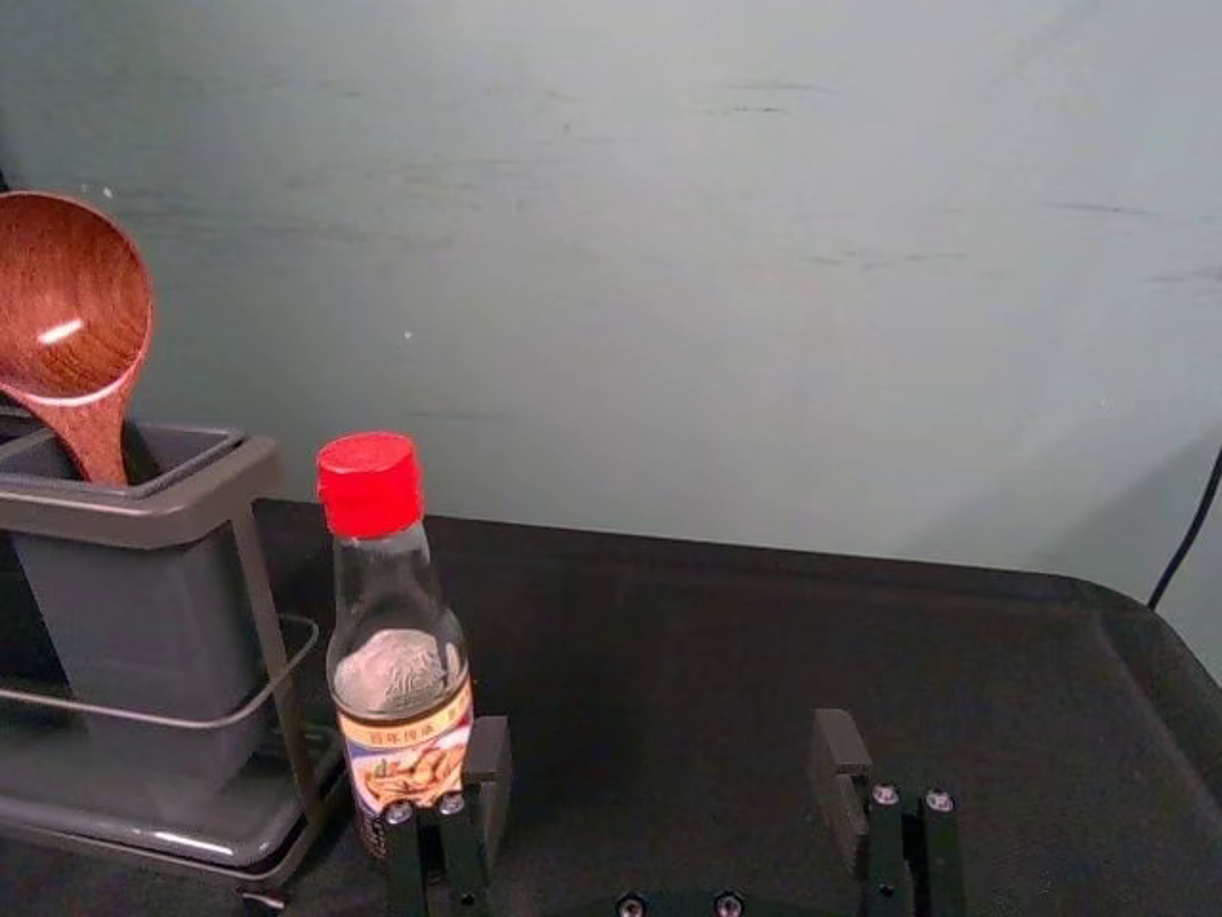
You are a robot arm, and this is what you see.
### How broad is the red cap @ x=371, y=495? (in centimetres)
3.0

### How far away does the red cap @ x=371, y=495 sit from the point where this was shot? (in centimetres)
22.6

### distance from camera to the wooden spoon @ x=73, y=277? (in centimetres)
25.3

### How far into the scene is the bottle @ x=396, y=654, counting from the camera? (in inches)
9.9

